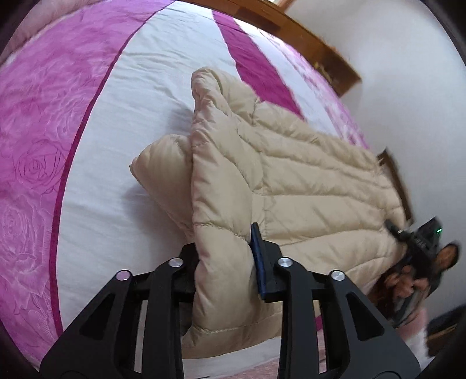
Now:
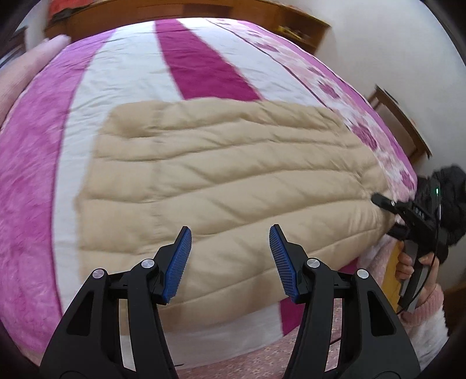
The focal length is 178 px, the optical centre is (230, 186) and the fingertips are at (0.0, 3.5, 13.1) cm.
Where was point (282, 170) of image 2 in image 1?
[347, 197]
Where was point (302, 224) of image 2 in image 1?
[353, 242]
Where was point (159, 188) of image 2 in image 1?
[269, 182]
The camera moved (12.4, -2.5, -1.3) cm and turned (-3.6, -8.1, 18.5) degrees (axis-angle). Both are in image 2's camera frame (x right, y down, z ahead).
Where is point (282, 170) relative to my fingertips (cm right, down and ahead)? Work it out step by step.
Match in image 1: (347, 197)
Lens distortion: too large to triangulate
Depth ≈ 20.8 cm
Right of the camera = (x - centre x) × depth / focal length = (282 - 230) × 20.8 / 178 = 6.1 cm
Down from the camera = (y - centre y) × depth / focal length = (170 - 186) × 20.8 / 178 = -1.9 cm
From the fingertips = (right, down, depth) - fingertips = (6.1, -1.9, 20.8) - (0.0, 3.5, 13.1) = (6.1, -5.4, 7.7) cm
Is that point where the fingertips would close? no
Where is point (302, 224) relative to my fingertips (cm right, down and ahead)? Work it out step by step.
Match in image 1: (353, 242)
Lens distortion: too large to triangulate
Depth ≈ 16.5 cm
Right of the camera ≈ 7.2 cm
Down from the camera ≈ 3.8 cm
From the fingertips = (right, down, depth) - fingertips = (7.2, 3.8, 16.5) - (0.0, 3.5, 13.1) = (7.2, 0.3, 3.4) cm
Is that point where the fingertips would close? no
